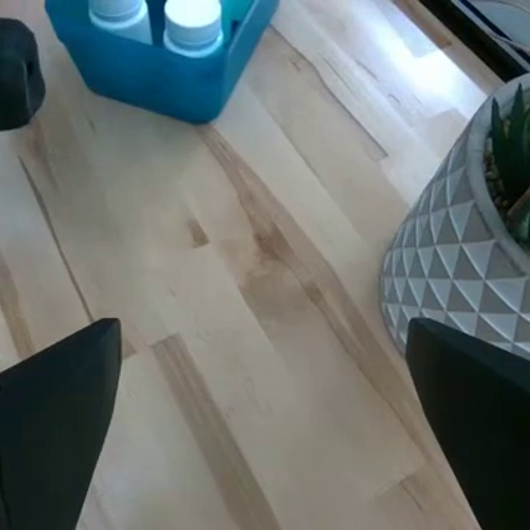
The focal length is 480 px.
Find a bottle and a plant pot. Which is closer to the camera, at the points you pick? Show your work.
Bottle: at (196, 46), depth ~ 30.1 cm
Plant pot: at (464, 278), depth ~ 19.6 cm
Comparison: 19.6 < 30.1
Closer to the camera: plant pot
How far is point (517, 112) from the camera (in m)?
0.17
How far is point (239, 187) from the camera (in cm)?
32.8
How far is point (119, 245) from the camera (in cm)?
30.6
